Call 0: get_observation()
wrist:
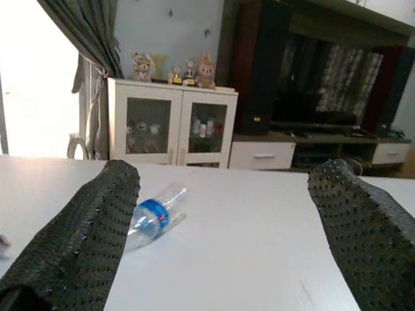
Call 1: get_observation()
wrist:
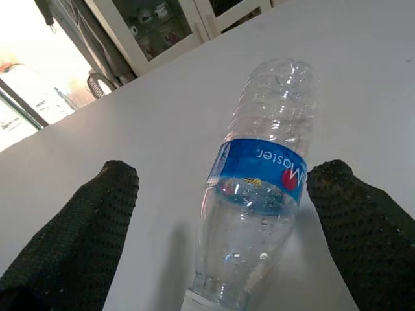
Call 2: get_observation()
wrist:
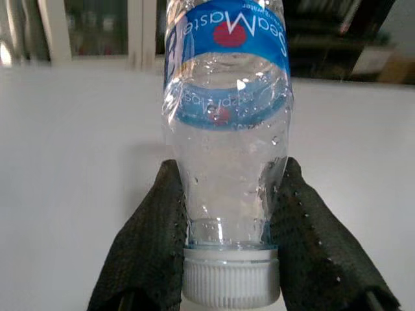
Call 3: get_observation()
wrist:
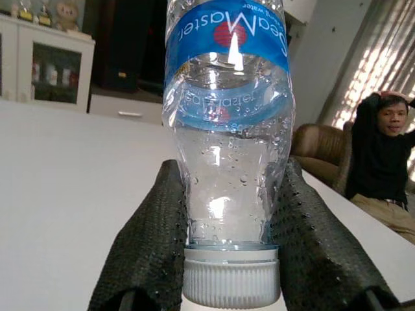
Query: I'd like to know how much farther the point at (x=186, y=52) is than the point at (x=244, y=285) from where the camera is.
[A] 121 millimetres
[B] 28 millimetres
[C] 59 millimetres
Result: B
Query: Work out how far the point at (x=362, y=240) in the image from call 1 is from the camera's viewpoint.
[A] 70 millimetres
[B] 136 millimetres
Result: A
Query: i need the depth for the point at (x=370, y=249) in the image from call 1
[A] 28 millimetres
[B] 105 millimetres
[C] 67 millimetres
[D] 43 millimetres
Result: C
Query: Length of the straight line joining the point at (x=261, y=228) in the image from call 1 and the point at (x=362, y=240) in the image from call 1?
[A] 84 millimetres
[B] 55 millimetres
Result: B
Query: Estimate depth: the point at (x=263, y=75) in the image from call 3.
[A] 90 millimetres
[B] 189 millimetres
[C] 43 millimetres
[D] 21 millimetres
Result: A
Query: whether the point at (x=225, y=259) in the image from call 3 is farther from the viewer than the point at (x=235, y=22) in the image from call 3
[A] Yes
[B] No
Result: B
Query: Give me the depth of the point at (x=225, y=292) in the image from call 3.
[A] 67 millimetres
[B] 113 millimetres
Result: A
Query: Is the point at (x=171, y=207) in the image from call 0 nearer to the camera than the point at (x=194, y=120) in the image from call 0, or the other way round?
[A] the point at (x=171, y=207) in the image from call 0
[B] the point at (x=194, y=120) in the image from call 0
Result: A
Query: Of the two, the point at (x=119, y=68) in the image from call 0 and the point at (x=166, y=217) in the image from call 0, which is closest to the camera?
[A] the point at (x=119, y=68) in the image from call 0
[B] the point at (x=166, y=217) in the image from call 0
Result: B
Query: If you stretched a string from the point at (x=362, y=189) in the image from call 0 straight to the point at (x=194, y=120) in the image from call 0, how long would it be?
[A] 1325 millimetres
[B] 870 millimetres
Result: A
